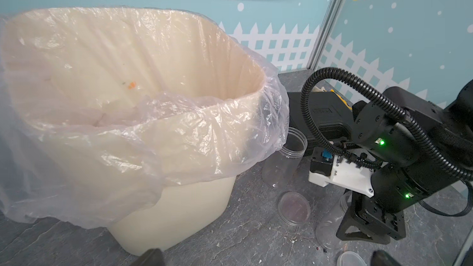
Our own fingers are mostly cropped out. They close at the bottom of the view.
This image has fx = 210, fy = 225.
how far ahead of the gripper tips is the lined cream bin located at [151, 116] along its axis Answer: 8.0 cm.
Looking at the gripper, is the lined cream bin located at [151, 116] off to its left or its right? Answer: Left.
